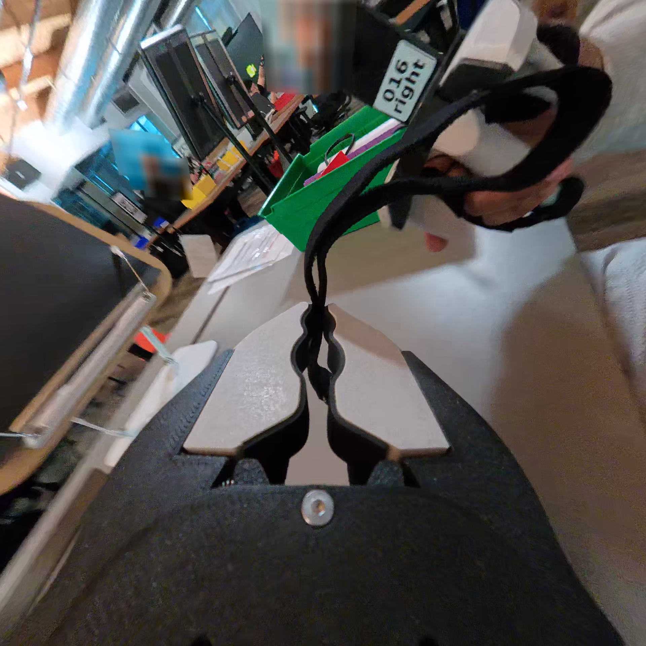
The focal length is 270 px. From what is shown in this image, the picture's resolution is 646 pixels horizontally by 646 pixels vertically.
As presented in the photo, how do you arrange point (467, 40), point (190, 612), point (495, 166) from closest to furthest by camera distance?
point (190, 612) → point (467, 40) → point (495, 166)

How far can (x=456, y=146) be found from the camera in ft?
0.46

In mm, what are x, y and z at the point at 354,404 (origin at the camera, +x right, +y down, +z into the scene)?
(9, 22, 75)

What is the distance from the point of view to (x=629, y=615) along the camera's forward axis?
113mm

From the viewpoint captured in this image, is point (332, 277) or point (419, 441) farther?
point (332, 277)

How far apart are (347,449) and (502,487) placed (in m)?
0.04

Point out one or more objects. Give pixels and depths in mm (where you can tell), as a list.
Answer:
- green bin (314,213)
- pale table (437,314): 257 mm
- black strap (353,206): 107 mm

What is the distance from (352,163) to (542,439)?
13.42 inches

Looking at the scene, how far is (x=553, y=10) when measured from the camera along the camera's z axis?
1202mm

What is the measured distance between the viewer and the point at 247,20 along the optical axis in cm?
436.5

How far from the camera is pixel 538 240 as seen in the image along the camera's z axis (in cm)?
24.2

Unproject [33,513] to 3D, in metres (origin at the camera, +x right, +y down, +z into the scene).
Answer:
(-1.545, 1.017, 1.448)

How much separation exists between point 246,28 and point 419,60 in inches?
253.13

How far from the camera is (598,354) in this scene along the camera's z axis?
170 millimetres

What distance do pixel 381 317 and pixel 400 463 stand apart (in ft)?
0.80

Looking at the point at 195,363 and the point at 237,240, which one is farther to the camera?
the point at 237,240

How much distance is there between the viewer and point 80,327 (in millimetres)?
345

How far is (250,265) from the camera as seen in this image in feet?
2.10
